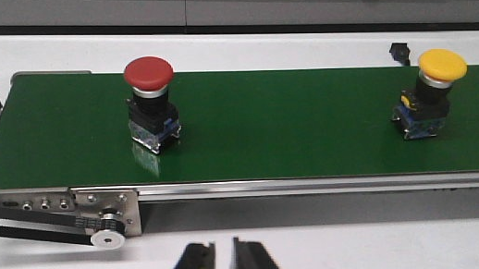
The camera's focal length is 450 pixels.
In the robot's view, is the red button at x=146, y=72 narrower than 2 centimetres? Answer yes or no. No.
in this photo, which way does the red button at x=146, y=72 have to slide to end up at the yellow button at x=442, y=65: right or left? Right.
